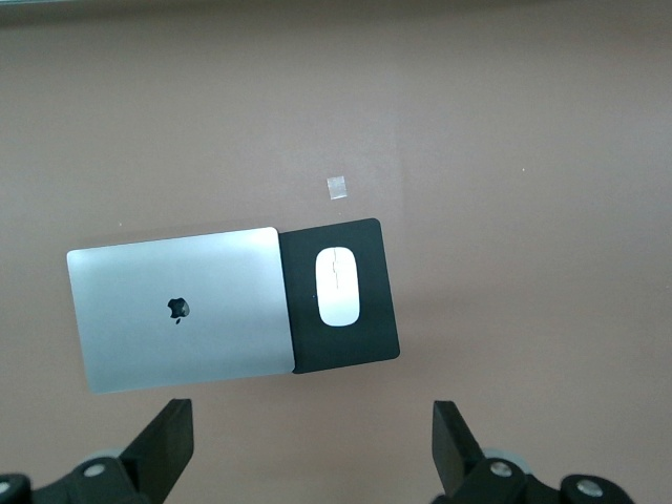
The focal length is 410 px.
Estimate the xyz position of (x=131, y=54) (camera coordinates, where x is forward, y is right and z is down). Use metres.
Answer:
(0.563, -0.290, -0.283)

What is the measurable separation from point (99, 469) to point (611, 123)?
2.265ft

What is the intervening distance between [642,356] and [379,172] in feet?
1.549

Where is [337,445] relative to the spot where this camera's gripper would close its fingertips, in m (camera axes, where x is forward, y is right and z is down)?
(0.439, 0.008, 0.220)

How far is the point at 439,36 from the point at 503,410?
1.790 feet

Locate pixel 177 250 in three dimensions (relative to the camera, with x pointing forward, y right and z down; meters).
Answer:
(0.569, -0.226, -0.009)

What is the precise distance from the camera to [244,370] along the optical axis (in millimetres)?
582

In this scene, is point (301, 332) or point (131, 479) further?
point (301, 332)

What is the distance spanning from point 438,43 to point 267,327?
46.4 cm

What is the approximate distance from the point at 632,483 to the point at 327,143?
67.9 cm

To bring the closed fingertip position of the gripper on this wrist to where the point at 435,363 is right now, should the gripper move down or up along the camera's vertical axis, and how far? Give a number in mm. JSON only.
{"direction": "down", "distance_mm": 95}

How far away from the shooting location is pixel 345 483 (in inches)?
23.93

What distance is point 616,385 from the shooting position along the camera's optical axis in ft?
1.960

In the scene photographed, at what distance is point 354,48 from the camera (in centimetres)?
56.3

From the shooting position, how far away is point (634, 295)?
1.930ft

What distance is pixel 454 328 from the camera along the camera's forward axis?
591 mm

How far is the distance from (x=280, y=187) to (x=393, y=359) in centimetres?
29.7

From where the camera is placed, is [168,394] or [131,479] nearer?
[131,479]

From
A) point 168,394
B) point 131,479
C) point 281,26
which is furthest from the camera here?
point 168,394

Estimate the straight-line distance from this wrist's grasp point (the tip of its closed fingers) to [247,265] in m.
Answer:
0.427

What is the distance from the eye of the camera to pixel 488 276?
58.6 centimetres

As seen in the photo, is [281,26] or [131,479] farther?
[281,26]

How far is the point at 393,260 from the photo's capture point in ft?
1.916

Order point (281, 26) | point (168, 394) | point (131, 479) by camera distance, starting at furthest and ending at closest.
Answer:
point (168, 394), point (281, 26), point (131, 479)

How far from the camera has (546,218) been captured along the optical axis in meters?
0.580

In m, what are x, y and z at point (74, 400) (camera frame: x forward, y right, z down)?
(0.599, -0.394, 0.214)

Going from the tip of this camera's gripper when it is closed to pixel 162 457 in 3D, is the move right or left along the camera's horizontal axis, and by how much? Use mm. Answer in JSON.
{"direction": "left", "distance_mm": 45}
